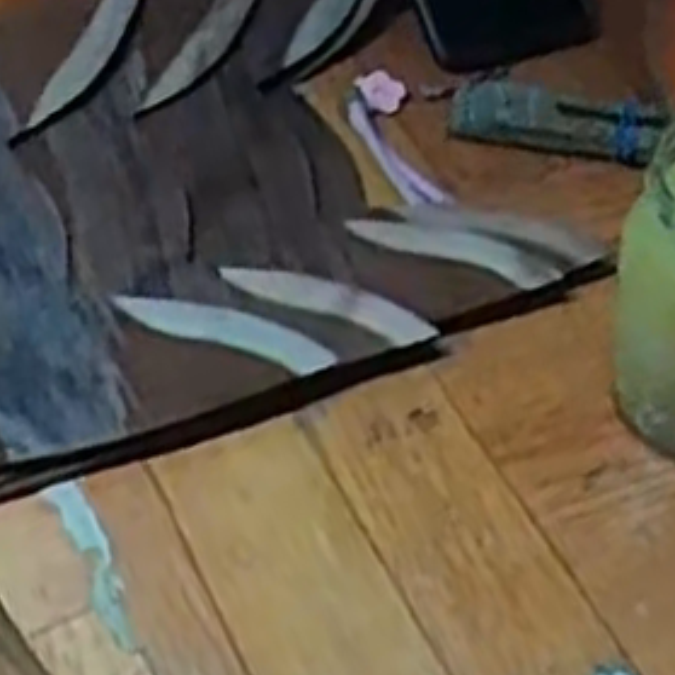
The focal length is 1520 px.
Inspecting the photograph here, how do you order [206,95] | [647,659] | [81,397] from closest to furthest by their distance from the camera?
[647,659], [81,397], [206,95]

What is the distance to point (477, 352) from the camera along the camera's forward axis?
523 millimetres

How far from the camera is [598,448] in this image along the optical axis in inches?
19.53

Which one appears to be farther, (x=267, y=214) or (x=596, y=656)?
(x=267, y=214)

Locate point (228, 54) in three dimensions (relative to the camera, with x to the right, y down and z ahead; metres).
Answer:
(-0.045, -0.116, 0.625)

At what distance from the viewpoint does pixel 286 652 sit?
44.3 centimetres

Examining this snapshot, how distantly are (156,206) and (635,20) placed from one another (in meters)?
0.229

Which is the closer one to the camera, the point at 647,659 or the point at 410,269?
the point at 647,659

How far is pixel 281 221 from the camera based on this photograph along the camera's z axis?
0.571m

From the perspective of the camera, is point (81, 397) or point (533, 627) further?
point (81, 397)

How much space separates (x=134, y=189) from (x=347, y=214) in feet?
0.260

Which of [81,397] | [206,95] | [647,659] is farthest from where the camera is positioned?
[206,95]

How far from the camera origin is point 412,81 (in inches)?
25.11

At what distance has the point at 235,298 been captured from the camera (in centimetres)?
53.2

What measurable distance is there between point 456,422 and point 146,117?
0.620 feet

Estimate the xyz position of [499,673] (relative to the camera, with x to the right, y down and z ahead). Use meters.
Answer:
(0.046, 0.095, 0.439)

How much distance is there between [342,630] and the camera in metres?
0.450

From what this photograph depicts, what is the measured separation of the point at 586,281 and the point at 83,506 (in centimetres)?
19.0

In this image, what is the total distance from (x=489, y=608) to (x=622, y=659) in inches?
1.63

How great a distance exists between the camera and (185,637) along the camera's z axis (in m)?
0.446

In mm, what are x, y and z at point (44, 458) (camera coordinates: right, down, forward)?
(-89, 37, 485)

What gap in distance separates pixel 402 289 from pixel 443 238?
0.103ft

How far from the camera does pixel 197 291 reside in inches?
21.04
